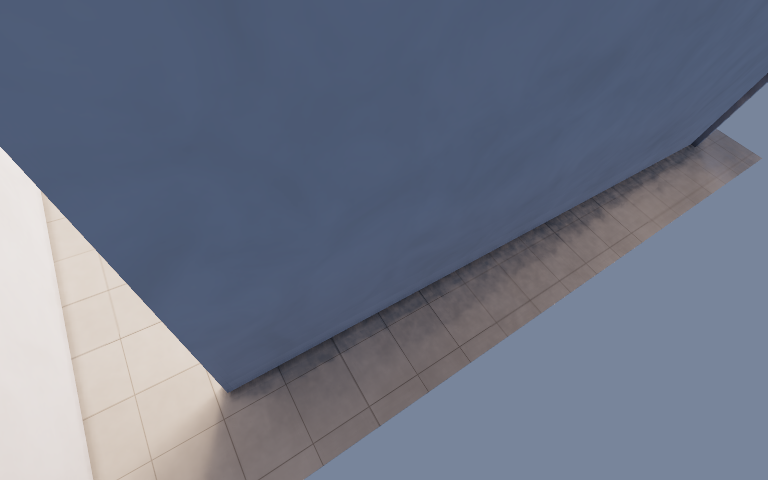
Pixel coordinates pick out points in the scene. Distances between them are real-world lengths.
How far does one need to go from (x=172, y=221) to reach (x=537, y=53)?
101.9 centimetres

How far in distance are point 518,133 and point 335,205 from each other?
751 mm

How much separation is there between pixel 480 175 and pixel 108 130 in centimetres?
116.8

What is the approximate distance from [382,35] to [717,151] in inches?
180.52

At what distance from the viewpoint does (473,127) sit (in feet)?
3.567

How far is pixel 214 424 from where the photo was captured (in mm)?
1594

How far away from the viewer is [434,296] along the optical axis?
214.7 cm

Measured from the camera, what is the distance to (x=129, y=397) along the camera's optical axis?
1603 mm

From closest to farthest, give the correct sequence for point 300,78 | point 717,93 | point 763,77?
point 300,78, point 717,93, point 763,77

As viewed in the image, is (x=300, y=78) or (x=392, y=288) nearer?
(x=300, y=78)

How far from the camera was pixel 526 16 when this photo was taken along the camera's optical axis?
84.2 cm

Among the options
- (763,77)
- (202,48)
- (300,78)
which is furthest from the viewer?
(763,77)

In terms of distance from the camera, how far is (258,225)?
2.892ft

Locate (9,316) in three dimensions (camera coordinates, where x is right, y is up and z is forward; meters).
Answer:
(-1.432, -0.293, 1.346)

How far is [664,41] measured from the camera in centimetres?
137.9

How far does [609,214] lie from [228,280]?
114.79 inches

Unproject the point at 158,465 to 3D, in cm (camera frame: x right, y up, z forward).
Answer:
(-94.8, -94.8, 148.0)

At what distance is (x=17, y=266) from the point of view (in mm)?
1546

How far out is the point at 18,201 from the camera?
1.812 m

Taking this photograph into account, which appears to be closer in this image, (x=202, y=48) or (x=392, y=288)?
(x=202, y=48)

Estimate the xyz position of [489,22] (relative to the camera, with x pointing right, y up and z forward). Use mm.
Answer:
(237, 488, 790)

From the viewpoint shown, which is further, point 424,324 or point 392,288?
point 424,324

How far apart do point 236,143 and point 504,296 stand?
1.949 metres
